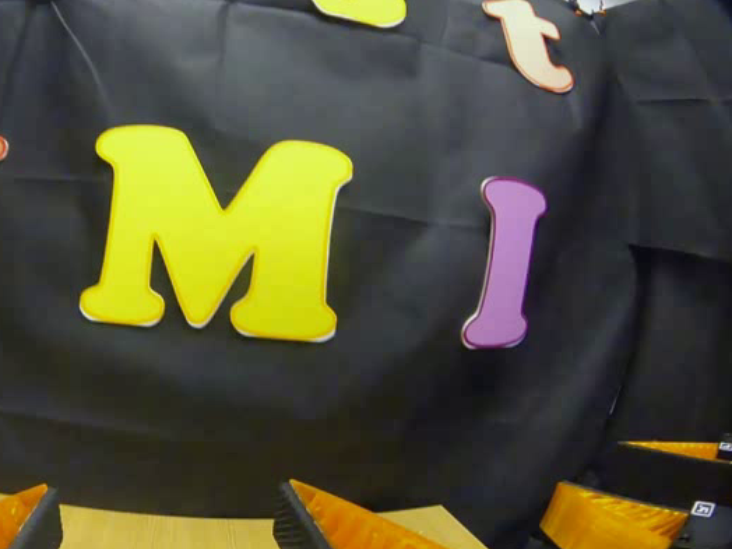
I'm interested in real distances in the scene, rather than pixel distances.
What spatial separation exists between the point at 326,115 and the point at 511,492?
843mm

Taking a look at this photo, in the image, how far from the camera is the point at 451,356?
2.206 feet

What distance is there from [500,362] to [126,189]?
0.640 meters

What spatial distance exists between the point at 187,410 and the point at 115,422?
0.325 ft

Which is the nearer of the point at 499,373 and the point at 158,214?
the point at 158,214

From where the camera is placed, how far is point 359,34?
610 mm

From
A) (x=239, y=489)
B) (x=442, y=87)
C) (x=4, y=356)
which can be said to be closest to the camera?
(x=4, y=356)

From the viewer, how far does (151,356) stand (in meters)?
0.486

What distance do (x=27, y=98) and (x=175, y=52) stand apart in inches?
8.43

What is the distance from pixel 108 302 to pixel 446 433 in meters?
0.568

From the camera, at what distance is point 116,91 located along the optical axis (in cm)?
46.0

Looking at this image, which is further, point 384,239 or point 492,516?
point 492,516

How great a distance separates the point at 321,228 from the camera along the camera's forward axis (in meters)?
0.578

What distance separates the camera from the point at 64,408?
0.438m

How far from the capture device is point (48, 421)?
0.427m

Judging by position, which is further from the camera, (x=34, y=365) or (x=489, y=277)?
(x=489, y=277)

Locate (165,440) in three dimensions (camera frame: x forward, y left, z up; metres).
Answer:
(0.497, 0.248, -0.252)

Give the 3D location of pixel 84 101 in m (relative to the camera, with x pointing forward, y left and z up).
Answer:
(0.443, 0.332, 0.267)

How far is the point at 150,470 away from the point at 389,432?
0.356 metres

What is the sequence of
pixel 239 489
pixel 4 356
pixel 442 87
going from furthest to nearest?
1. pixel 442 87
2. pixel 239 489
3. pixel 4 356

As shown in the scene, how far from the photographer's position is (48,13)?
410 millimetres

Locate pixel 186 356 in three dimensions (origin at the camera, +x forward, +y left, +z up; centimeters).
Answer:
(50.5, 21.9, -11.8)

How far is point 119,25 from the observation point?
45.7 centimetres
